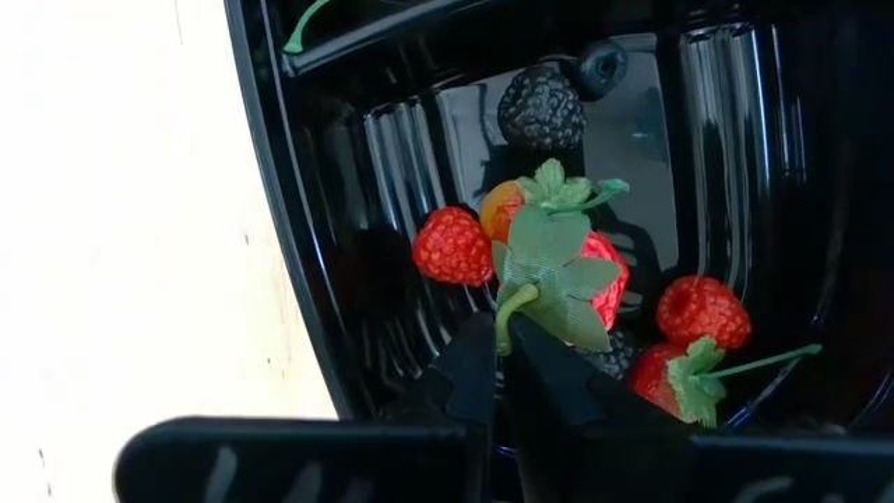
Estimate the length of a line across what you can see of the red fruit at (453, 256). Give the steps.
Actual size ≈ 2.7 cm
Edges: (450, 283), (460, 208)
Size in pixels = √((460 - 450)² + (283 - 208)²) = 76 px
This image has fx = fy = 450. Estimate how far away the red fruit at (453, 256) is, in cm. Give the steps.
Depth = focal length · actual size / size in pixels = 450 · 2.7 / 76 = 16.0 cm
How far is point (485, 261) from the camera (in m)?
0.16
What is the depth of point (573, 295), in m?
0.11
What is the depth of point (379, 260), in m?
0.15
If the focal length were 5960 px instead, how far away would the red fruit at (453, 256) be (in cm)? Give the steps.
Depth = focal length · actual size / size in pixels = 5960 · 2.7 / 76 = 211.7 cm
